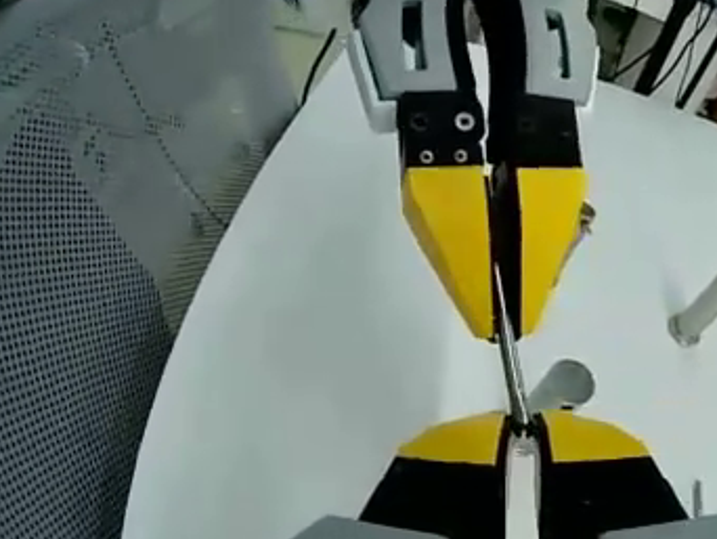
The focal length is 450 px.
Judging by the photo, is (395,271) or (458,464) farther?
(395,271)

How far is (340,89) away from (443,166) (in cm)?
31.4

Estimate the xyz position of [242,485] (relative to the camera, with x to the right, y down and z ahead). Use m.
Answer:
(-0.058, 0.095, 0.179)

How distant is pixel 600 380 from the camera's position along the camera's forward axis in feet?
0.708

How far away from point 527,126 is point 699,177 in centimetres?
40.0

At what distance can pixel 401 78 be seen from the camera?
0.368 feet

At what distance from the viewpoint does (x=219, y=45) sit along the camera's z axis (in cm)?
27.6

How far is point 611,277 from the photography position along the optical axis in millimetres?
266

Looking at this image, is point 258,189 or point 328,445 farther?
point 258,189

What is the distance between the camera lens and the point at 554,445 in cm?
9.0

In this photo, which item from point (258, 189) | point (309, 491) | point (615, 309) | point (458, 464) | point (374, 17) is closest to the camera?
point (458, 464)

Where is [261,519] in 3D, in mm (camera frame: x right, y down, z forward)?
(-50, 107, 170)

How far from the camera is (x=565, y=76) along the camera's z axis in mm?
113

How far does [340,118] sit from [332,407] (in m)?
0.241

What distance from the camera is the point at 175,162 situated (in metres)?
0.258

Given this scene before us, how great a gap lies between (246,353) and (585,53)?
199 mm

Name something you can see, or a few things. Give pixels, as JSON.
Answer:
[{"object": "cotter pin", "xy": [510, 372]}]

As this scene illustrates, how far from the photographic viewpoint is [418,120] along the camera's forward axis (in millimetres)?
111
